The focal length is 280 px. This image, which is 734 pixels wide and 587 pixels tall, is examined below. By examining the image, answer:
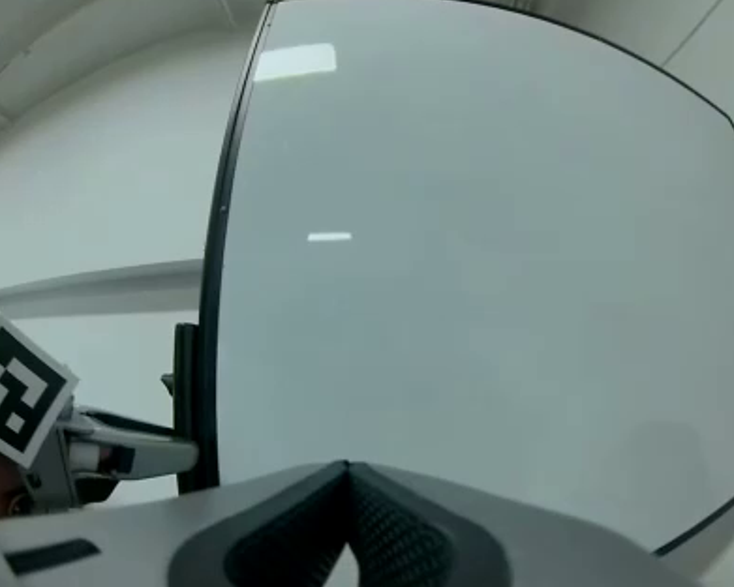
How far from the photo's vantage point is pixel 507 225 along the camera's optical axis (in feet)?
0.886

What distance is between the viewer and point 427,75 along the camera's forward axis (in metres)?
0.315

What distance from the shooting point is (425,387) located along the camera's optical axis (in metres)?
0.231

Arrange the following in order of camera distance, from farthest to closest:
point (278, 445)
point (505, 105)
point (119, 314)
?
point (119, 314)
point (505, 105)
point (278, 445)

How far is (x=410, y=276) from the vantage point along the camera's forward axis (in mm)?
252

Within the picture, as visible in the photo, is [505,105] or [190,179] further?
[190,179]

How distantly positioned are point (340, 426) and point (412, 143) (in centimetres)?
28.9

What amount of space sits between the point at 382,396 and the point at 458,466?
9.4cm

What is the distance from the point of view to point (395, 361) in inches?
9.24

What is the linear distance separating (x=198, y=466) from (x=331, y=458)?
121 millimetres

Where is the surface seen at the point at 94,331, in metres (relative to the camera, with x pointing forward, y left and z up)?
(0.936, 1.198, -0.141)

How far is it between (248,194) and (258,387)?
186 millimetres

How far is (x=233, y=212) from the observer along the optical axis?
0.257 m

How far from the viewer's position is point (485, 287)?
254mm

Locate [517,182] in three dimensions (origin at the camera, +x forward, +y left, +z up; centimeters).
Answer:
(28.3, -16.3, 12.2)

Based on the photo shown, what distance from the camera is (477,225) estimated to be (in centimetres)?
26.8

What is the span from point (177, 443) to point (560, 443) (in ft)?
1.142

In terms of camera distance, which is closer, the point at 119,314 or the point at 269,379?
the point at 269,379

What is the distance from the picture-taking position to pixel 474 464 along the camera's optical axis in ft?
0.712

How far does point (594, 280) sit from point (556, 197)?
9.9 centimetres

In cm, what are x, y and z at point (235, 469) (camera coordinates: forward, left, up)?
(20.4, 11.4, -15.3)

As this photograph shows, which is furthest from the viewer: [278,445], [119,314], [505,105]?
[119,314]

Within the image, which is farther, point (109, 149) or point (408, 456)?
point (109, 149)
